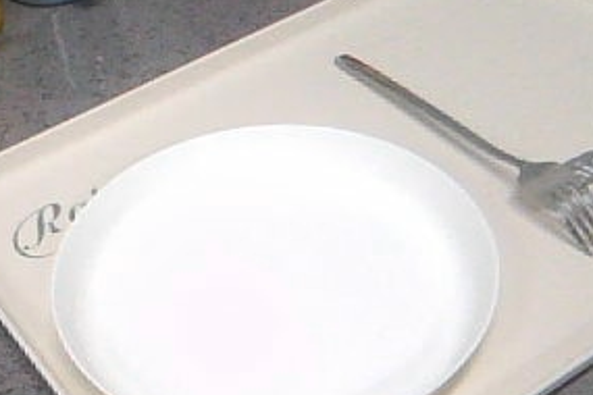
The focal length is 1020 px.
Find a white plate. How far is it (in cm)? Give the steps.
Pixel: (273, 287)
Edges: (53, 287), (496, 287)
Size in the image = 496 - 53 = 443 px
Physical size: about 18.1 cm
Distance from the camera = focal length * physical size / size in the image = 1020 * 18.1 / 443 = 41.7 cm
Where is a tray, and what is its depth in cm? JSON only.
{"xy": [550, 59], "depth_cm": 53.1}
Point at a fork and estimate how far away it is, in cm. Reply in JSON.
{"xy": [554, 190], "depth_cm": 46.1}
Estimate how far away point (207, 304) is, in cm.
43.0
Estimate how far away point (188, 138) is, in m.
0.515
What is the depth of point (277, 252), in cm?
44.7
